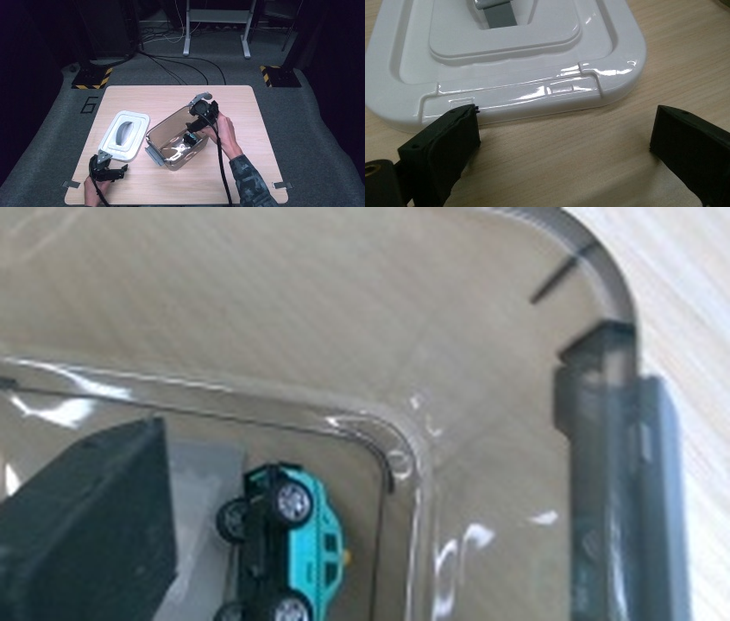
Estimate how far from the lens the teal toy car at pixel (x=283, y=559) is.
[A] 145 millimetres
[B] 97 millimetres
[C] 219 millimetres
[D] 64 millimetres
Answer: C
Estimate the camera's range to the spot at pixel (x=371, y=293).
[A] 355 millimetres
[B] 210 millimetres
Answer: B
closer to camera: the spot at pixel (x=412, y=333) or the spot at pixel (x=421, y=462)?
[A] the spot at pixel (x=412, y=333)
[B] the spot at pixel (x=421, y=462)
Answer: A
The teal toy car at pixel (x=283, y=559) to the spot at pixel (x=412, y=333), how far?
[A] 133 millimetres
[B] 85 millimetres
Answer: B
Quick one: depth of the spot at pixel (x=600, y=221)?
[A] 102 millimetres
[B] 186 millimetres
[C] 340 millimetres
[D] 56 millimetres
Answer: C
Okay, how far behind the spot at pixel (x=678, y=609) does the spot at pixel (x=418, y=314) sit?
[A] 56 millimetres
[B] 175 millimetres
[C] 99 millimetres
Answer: A
